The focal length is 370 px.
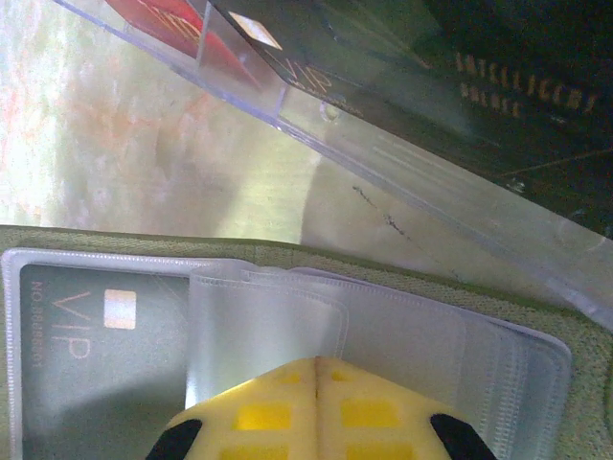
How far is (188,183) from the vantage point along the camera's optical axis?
140mm

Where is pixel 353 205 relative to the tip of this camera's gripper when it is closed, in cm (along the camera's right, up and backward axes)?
(1.0, 4.3, -0.4)

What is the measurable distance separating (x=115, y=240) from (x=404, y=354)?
81mm

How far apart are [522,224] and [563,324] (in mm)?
20

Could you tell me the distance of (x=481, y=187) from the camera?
3.05 inches

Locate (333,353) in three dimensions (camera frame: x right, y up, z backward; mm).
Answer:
(6, -31, -93)

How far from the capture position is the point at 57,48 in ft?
0.675

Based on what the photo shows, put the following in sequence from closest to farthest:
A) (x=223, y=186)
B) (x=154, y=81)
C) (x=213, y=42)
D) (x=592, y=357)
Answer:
(x=592, y=357) → (x=213, y=42) → (x=223, y=186) → (x=154, y=81)

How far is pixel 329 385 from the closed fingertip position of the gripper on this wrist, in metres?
0.019

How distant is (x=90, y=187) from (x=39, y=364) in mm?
114

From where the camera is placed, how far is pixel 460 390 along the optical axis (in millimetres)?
80

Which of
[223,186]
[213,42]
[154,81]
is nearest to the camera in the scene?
[213,42]

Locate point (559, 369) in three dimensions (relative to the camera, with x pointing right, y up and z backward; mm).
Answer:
(47, -26, -69)

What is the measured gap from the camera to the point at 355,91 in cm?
7.6

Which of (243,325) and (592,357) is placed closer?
(592,357)

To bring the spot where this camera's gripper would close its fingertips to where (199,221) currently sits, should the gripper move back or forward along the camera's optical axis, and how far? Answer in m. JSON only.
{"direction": "forward", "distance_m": 0.044}

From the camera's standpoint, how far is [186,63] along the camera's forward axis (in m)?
0.136

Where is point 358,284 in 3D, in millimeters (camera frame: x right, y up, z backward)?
(12, -13, -91)

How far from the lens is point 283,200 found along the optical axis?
0.111m

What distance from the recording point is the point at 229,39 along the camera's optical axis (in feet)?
0.297

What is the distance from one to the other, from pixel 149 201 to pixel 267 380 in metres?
0.109

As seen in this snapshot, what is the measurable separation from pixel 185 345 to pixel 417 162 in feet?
0.253

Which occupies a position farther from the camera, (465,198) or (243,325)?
(243,325)

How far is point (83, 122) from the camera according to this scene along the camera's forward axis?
192 mm

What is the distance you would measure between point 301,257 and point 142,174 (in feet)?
0.318

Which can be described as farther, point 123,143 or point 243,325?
point 123,143

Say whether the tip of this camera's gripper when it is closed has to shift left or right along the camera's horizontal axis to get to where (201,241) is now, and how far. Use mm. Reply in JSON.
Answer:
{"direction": "left", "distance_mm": 32}
